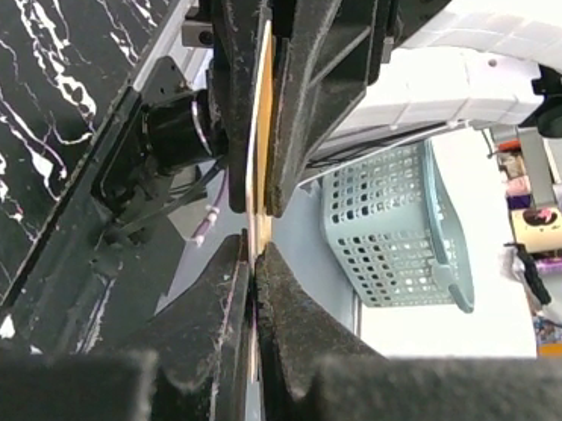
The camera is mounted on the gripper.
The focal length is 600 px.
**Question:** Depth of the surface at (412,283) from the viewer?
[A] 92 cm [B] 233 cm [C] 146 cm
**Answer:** [A] 92 cm

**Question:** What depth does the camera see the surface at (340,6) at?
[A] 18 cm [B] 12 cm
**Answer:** [A] 18 cm

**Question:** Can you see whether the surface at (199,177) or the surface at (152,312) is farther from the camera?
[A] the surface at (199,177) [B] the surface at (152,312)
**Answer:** [A] the surface at (199,177)

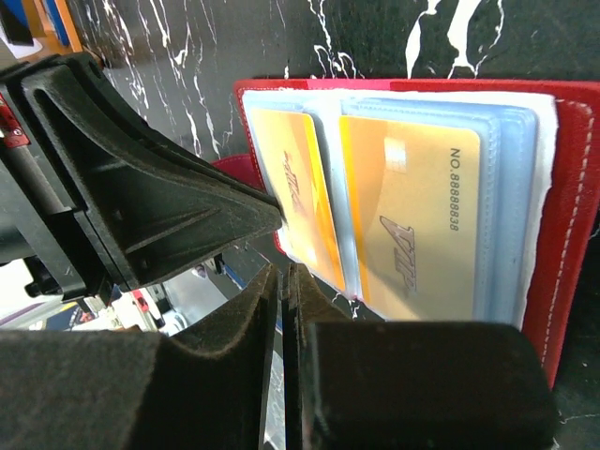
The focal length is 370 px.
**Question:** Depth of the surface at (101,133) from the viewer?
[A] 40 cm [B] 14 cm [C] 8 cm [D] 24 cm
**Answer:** [B] 14 cm

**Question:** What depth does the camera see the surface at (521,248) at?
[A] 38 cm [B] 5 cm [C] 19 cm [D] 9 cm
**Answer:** [D] 9 cm

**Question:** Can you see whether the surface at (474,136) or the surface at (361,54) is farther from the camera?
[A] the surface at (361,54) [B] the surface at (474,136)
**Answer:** [A] the surface at (361,54)

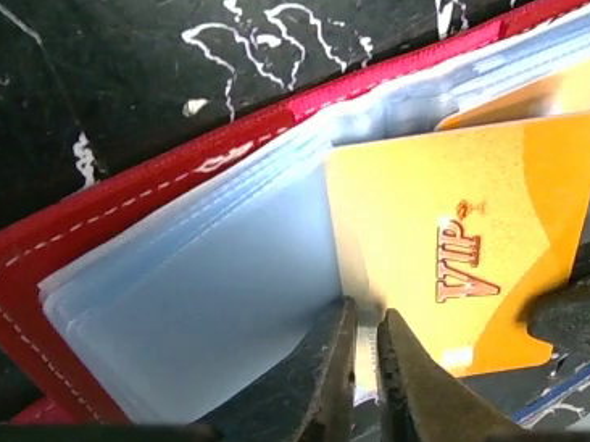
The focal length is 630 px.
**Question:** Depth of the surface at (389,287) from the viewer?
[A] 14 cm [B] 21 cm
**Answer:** [A] 14 cm

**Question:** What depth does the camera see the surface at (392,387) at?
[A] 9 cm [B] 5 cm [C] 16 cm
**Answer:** [A] 9 cm

